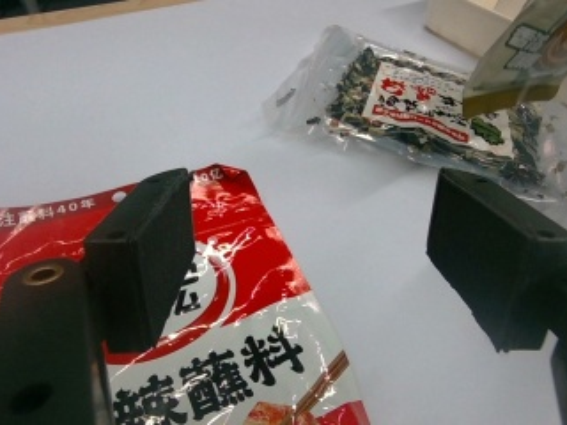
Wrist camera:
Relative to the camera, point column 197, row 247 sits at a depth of 21 cm.
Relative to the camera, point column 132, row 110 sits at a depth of 30 cm.
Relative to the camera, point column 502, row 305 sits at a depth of 8 cm.
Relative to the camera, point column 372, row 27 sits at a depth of 45 cm.
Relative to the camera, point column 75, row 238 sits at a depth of 20 cm.
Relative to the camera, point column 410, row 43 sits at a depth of 43 cm.
